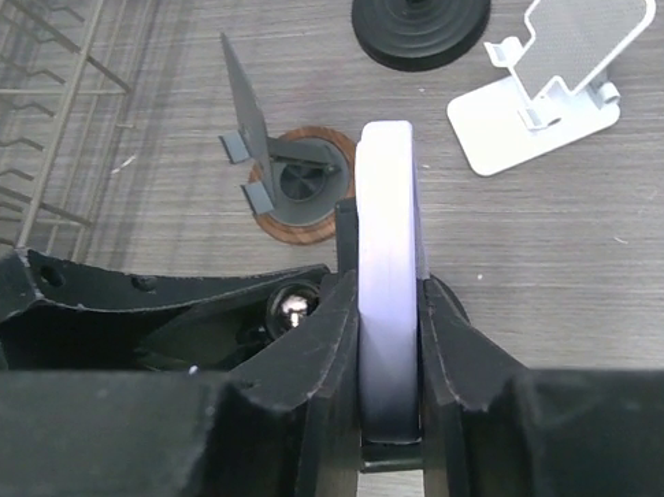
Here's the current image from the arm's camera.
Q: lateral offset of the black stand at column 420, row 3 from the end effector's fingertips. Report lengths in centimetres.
That's 1.7 centimetres to the right.
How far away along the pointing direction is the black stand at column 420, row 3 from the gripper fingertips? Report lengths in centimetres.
Around 31.3 centimetres to go.
